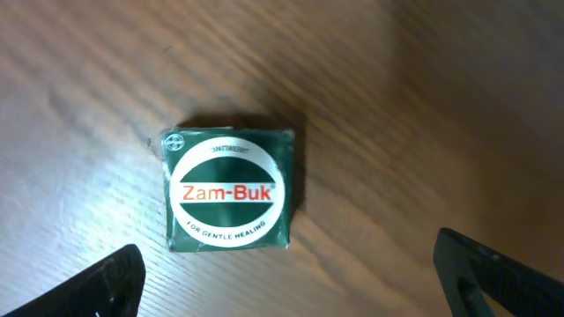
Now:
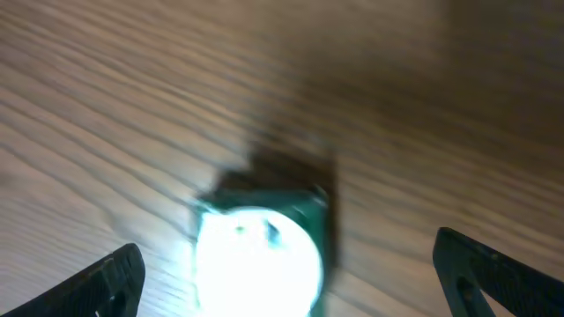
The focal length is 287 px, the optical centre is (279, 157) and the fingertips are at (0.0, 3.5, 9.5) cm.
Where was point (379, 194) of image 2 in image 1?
[335, 139]
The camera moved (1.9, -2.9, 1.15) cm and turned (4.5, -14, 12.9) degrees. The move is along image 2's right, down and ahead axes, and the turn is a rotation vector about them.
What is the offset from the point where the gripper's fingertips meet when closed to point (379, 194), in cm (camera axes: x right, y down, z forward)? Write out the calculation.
Same point in image 1: (335, 139)
Lens distortion: small
Corrected for the turn = (335, 139) rotated by (-4.5, 14, -12.9) degrees = (409, 140)
Parallax in y = 140 - 194 = -54 px
Pixels from centre = 140 - 157 = -17 px
Depth = (focal length × move down - pixels from centre × move ahead) / parallax = (287 × (-2.9) - (-17) × 1.15) / (-54) = (-832.3 - (-19.55)) / (-54) = -812.75 / (-54) = 15.1 cm
Right of the camera = (x - centre x) × depth / focal length = (379 - 279) × 15.1 / 287 = 5.3 cm
Down from the camera = (y - centre y) × depth / focal length = (194 - 157) × 15.1 / 287 = 1.9 cm
Offset = (right, down, depth) - fingertips = (5.3, 1.9, 15.1) - (0.0, 3.5, 9.5) = (5.3, -1.6, 5.6) cm
Would closing now pinch that exact spot? no
